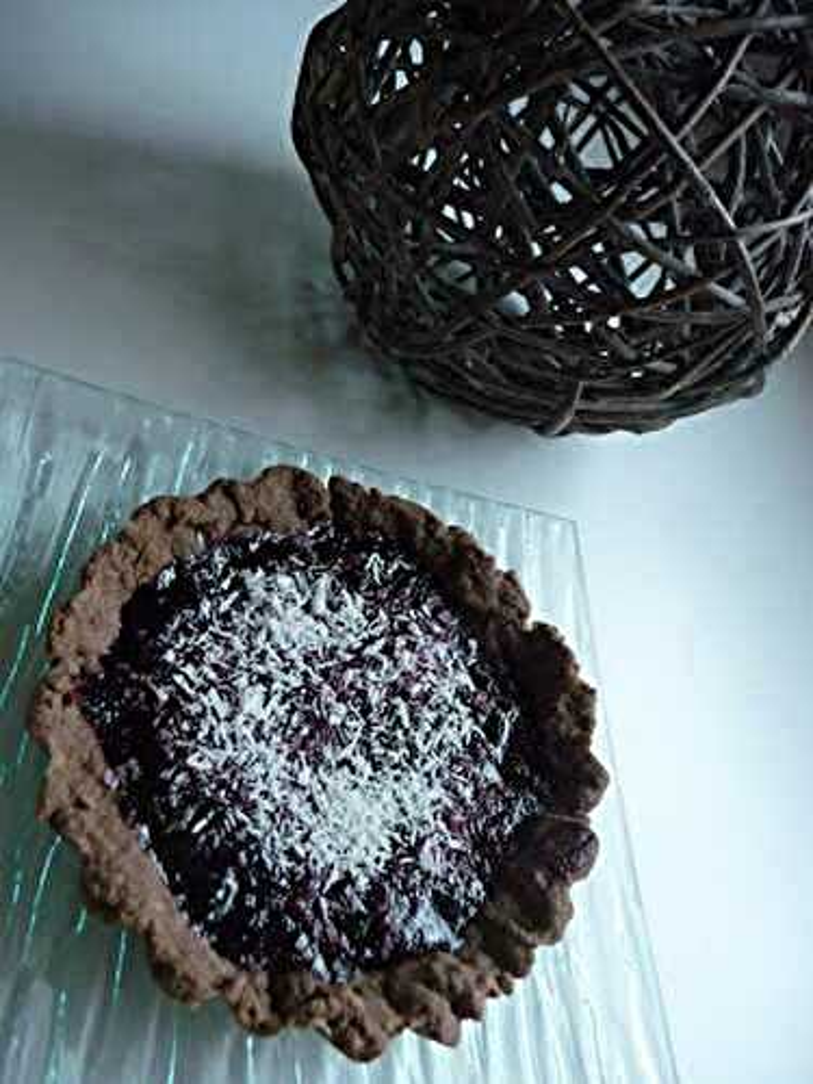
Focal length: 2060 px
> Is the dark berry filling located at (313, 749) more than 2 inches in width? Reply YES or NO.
YES
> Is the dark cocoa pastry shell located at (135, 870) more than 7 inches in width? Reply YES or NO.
NO
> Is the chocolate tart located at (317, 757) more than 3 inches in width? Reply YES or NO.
YES
